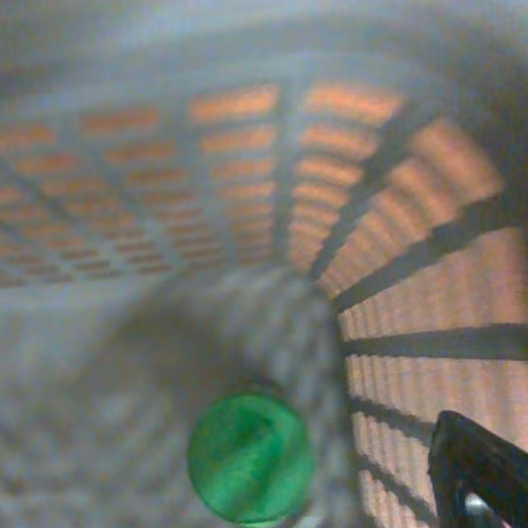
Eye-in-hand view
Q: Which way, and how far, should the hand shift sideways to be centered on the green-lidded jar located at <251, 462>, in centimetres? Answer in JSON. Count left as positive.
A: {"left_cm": -2.6}
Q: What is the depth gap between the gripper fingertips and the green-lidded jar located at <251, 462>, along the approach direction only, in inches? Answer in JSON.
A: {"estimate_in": 4.3}
